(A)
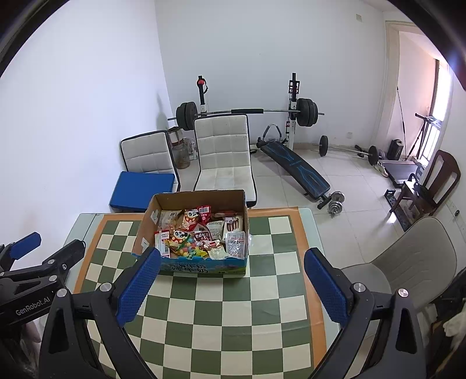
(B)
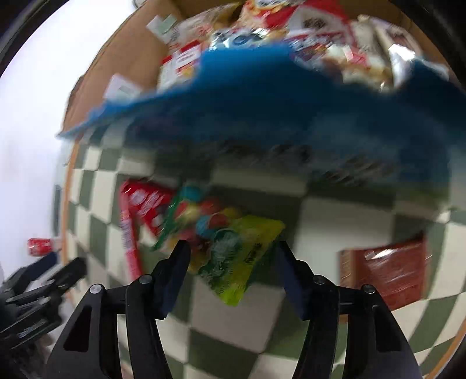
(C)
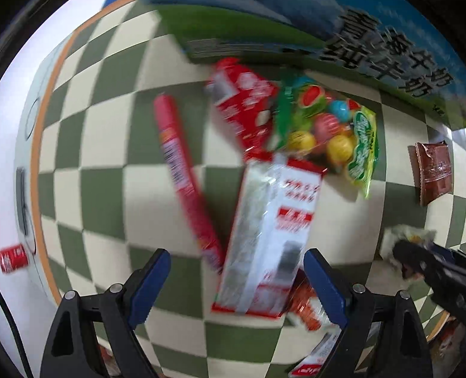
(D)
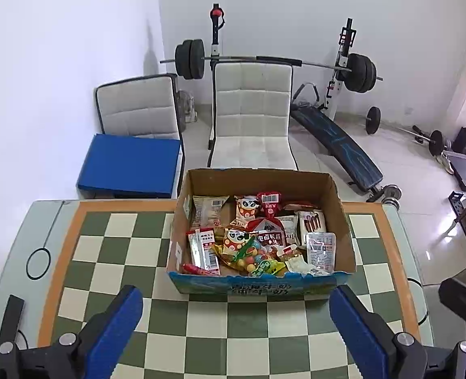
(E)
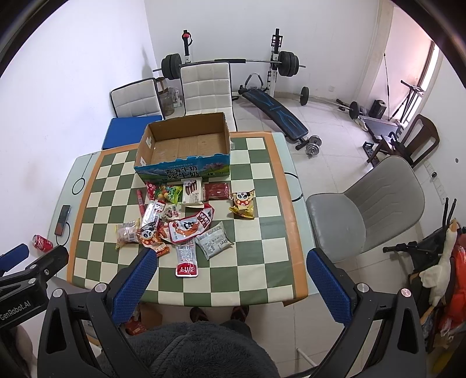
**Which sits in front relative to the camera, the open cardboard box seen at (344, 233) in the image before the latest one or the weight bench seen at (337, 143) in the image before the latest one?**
It looks like the open cardboard box is nearer.

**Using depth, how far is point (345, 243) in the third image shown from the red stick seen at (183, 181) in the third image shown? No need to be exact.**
About 0.14m, straight-line.

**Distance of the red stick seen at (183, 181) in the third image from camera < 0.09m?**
no

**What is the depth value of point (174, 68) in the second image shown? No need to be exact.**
0.17m, roughly.

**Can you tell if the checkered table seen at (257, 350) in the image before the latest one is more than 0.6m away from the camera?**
no

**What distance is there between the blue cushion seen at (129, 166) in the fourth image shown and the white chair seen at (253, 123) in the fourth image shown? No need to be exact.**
Somewhere around 0.69m.

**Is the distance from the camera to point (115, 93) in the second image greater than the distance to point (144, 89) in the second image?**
no

